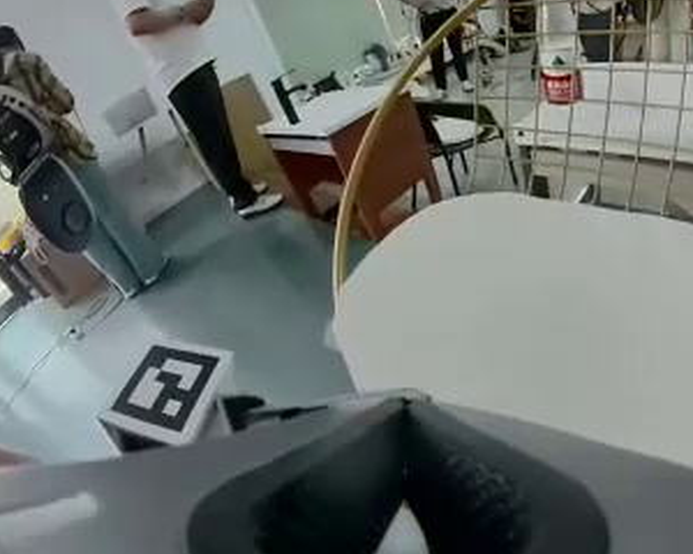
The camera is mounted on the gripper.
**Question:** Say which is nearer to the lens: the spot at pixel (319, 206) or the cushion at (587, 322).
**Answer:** Of the spot at pixel (319, 206) and the cushion at (587, 322), the camera is closer to the cushion at (587, 322).

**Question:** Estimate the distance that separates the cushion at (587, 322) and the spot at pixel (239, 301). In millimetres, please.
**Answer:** As the crow flies, the cushion at (587, 322) to the spot at pixel (239, 301) is 1331 mm.

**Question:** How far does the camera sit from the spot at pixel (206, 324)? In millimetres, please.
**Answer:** The range from the camera to the spot at pixel (206, 324) is 1388 mm.

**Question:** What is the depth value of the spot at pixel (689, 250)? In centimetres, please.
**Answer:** From the lens, the spot at pixel (689, 250) is about 21.8 cm away.

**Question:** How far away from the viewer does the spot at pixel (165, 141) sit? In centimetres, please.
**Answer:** From the viewpoint of this photo, the spot at pixel (165, 141) is 279.6 cm away.

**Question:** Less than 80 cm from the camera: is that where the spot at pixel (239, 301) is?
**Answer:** nope

